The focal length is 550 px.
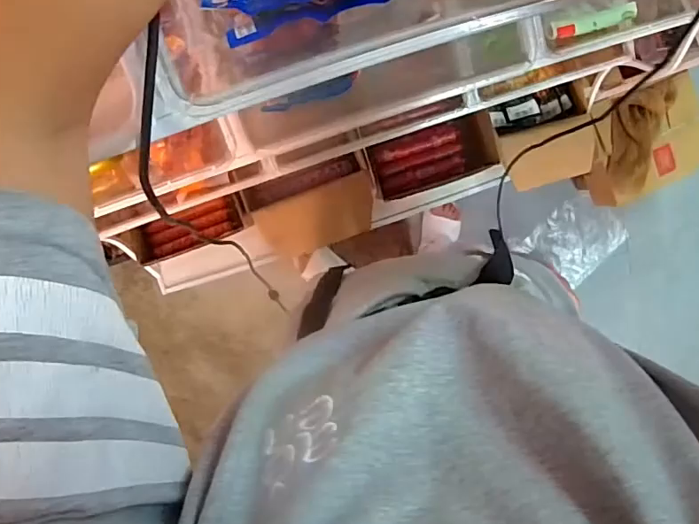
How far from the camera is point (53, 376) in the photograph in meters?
0.155

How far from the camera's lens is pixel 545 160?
0.934 metres

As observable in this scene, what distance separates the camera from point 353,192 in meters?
0.918

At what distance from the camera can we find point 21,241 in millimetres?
149

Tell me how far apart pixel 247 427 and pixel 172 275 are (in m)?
0.795

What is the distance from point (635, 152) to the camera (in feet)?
3.559

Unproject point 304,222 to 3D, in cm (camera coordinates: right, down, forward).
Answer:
(-7.8, -6.8, 93.8)

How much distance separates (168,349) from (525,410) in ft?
4.429

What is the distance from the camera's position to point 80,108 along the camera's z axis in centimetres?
16.6

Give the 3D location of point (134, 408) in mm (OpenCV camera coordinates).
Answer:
(-80, 58, 192)

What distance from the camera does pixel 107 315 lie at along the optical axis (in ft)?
0.583

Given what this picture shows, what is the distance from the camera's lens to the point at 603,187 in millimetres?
1126

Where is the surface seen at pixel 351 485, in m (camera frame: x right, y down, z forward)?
(0.003, 0.100, 0.229)

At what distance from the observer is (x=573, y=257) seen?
141.2cm
